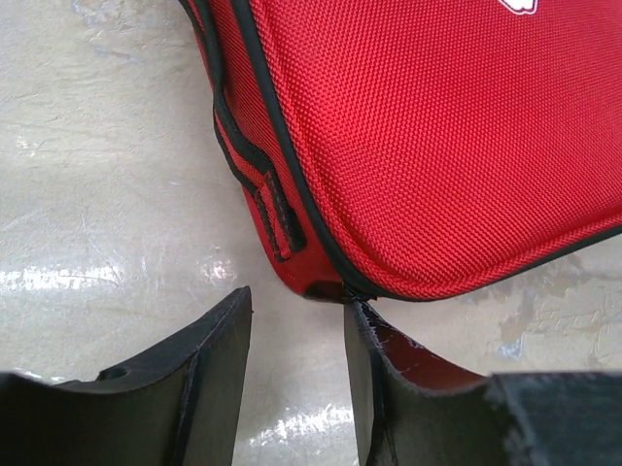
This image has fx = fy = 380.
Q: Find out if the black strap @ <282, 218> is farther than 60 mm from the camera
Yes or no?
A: yes
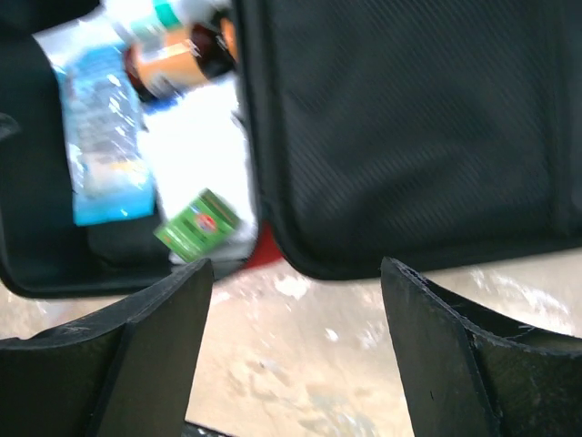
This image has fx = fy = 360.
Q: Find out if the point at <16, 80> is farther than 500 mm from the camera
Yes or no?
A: no
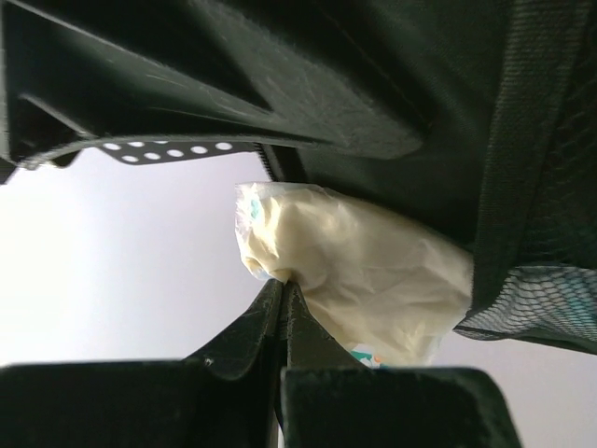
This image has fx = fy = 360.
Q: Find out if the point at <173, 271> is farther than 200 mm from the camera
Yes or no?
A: yes
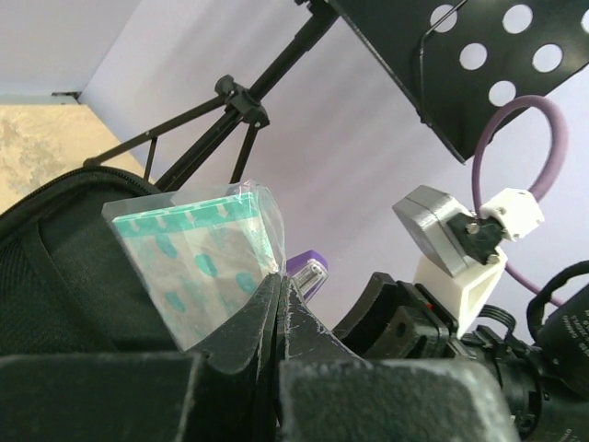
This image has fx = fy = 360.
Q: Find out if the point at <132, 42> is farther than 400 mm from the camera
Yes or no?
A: yes
